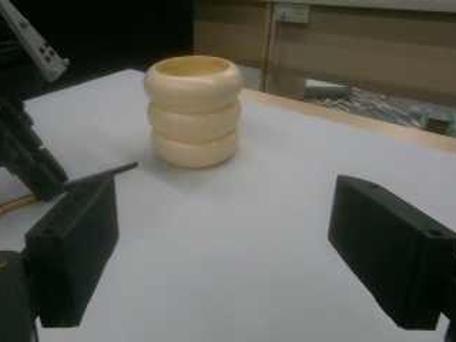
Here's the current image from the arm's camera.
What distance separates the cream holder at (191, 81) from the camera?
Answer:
28.6 cm
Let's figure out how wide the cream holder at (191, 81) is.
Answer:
9.6 cm
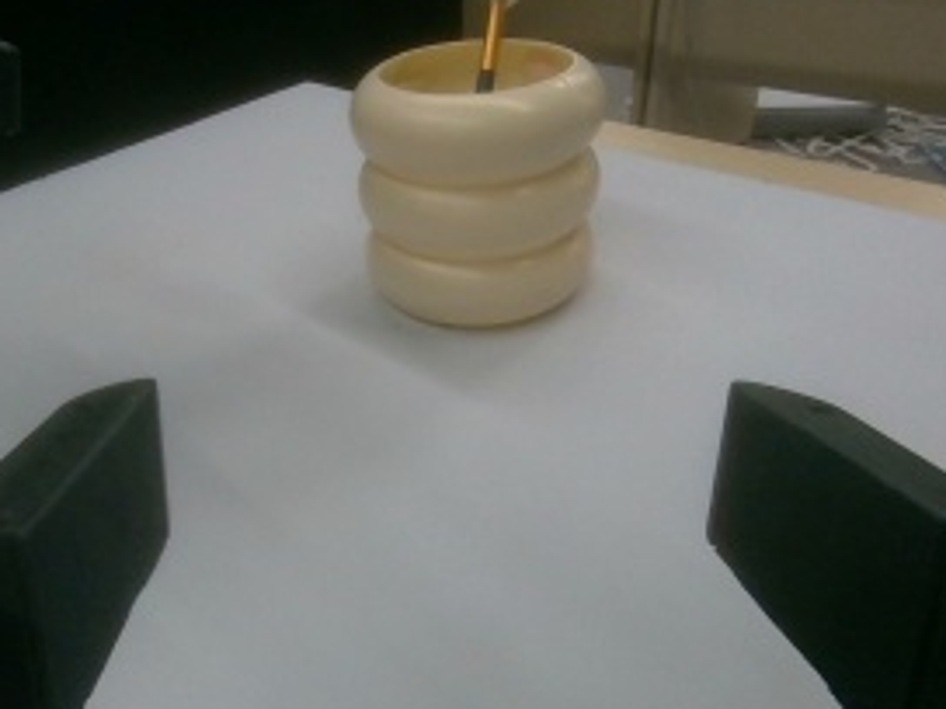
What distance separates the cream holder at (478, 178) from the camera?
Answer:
28.3 cm
